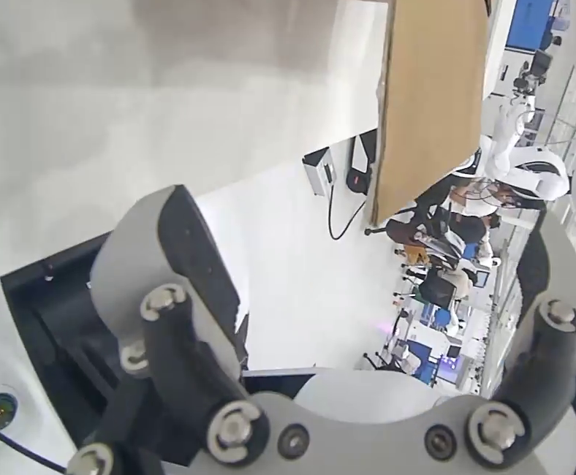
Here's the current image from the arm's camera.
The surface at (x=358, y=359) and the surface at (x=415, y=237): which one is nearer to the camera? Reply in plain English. In the depth comparison of the surface at (x=358, y=359) and the surface at (x=415, y=237), the closer one is the surface at (x=415, y=237).
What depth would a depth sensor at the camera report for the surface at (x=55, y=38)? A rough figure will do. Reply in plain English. Looking through the camera, the surface at (x=55, y=38) is about 0.18 m away.
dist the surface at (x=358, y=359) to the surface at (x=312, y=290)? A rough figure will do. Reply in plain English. Taking depth into account, the surface at (x=358, y=359) and the surface at (x=312, y=290) are 2.51 m apart.
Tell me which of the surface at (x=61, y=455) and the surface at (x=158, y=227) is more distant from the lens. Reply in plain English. Checking the surface at (x=61, y=455) against the surface at (x=158, y=227), the farther from the camera turns out to be the surface at (x=61, y=455).
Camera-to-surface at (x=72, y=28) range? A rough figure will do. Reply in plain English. Judging by eye, the surface at (x=72, y=28) is 0.18 m from the camera.
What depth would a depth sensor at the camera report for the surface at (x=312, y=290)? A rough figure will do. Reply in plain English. The distance from the camera to the surface at (x=312, y=290) is 2.24 m.
